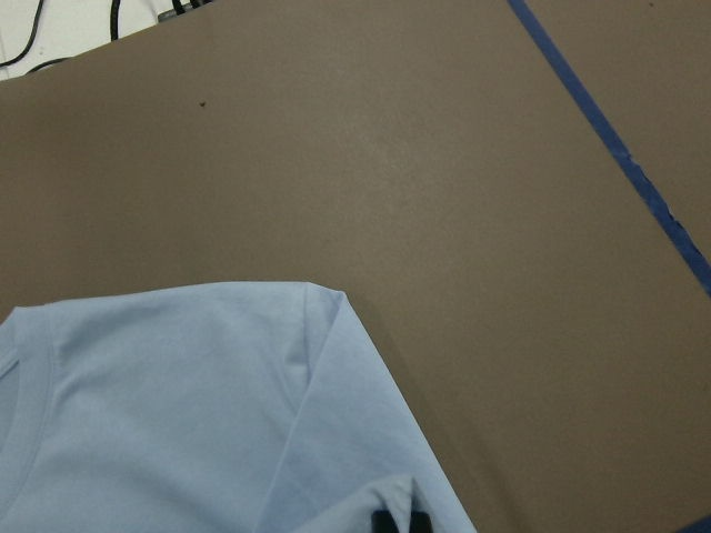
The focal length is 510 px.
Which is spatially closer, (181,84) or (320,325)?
(320,325)

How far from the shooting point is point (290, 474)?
0.244 m

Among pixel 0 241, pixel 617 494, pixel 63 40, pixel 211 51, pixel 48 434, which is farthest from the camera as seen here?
pixel 63 40

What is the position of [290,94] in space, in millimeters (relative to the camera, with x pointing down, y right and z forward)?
(-109, -42, 328)

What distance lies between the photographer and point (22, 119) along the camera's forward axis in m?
0.337

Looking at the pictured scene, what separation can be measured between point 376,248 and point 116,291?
15.0cm

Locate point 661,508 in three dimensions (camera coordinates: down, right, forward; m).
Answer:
(0.111, 0.139, 0.233)

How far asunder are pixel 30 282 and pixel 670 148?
377 millimetres

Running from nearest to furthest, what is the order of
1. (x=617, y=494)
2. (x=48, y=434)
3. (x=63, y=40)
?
(x=617, y=494)
(x=48, y=434)
(x=63, y=40)

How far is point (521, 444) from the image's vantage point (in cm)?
24.7

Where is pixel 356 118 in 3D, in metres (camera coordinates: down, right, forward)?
(-0.091, -0.001, 0.318)

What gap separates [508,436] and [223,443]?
14.0 cm

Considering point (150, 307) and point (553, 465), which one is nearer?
point (553, 465)

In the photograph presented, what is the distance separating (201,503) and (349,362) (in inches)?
3.84

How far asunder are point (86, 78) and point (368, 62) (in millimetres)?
190

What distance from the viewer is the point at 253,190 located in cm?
30.7

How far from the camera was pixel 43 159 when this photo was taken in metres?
0.325

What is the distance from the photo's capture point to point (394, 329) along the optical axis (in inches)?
10.69

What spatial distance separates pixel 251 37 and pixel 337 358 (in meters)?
0.227

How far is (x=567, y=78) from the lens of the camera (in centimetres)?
31.6

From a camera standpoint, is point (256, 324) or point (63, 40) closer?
point (256, 324)

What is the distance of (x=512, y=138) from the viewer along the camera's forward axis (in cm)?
30.5

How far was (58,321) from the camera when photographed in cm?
28.5
